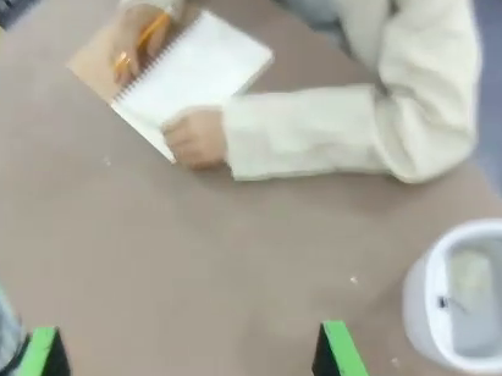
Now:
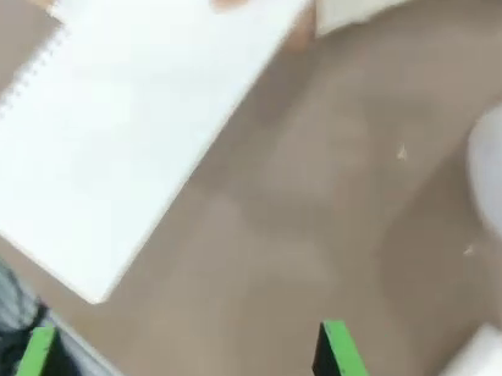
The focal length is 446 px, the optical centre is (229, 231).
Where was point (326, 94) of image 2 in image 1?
[307, 226]
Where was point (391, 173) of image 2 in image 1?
[344, 293]
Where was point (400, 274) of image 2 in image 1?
hidden
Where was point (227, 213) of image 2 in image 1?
[212, 301]
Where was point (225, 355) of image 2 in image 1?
out of view
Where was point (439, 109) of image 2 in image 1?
[388, 250]
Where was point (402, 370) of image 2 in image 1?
out of view
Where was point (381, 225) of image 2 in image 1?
hidden
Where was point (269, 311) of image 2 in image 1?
out of view
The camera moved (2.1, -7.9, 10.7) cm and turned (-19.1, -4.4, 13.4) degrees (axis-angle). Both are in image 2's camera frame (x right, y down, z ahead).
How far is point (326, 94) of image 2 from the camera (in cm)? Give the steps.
Same point in image 1: (307, 226)
Lens distortion: too large to triangulate
Depth ≈ 38.1 cm
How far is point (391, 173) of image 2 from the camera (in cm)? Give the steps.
Same point in image 1: (344, 293)
Lens distortion: too large to triangulate
Depth ≈ 37.5 cm
